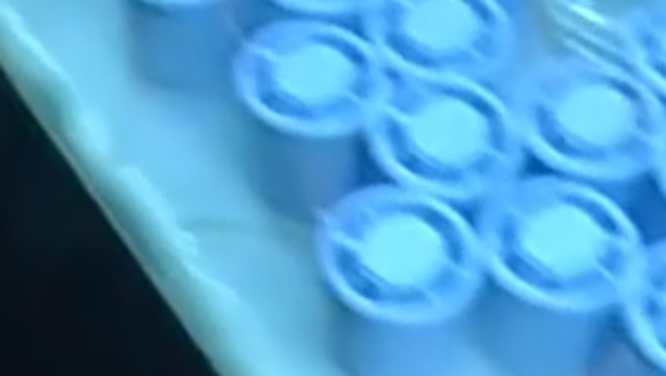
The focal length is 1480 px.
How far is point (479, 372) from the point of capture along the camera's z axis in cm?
54.6

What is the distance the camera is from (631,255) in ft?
1.731

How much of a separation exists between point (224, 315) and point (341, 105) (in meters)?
0.093

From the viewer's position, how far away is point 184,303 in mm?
586

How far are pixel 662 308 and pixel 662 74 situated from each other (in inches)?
4.34

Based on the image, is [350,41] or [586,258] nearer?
[586,258]

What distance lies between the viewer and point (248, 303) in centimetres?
57.8

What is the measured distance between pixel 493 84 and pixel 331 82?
64mm

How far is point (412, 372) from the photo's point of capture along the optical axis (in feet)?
1.808

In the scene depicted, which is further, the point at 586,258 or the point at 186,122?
the point at 186,122

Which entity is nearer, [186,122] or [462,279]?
[462,279]

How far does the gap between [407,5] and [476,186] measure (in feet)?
0.308

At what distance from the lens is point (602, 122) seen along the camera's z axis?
1.860 feet

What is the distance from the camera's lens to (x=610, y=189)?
0.547 metres

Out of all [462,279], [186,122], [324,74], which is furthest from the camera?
[186,122]

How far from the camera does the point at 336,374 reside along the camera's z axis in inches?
21.91

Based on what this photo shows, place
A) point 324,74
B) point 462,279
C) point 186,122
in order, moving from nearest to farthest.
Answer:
point 462,279 → point 324,74 → point 186,122

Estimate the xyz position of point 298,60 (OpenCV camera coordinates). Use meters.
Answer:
(-0.013, -0.049, 0.581)

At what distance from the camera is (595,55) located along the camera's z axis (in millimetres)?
591

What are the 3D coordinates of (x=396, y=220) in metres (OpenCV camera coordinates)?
(0.023, 0.012, 0.536)

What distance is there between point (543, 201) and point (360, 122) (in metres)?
0.076

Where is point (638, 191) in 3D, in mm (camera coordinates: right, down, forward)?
(113, 1, 547)

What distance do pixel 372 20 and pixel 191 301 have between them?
0.133 metres
